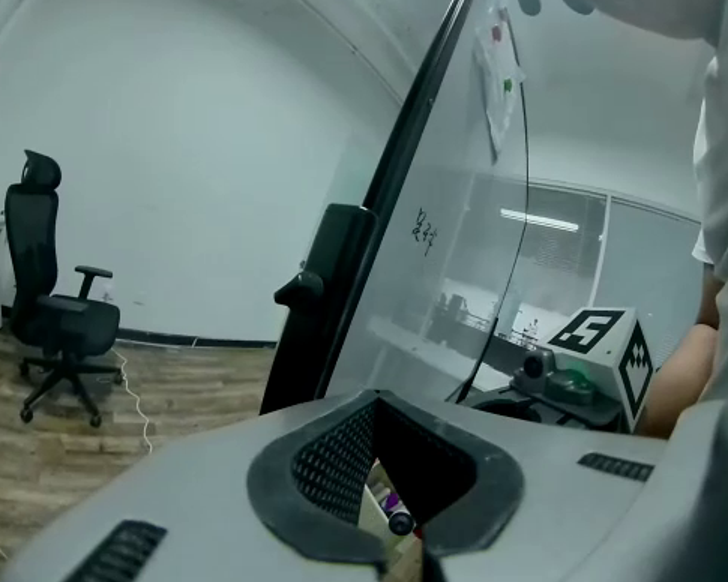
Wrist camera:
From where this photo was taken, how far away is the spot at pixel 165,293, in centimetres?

Looks like 149.3 centimetres.

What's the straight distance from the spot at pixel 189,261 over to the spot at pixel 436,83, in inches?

Around 80.3 inches, point to point.

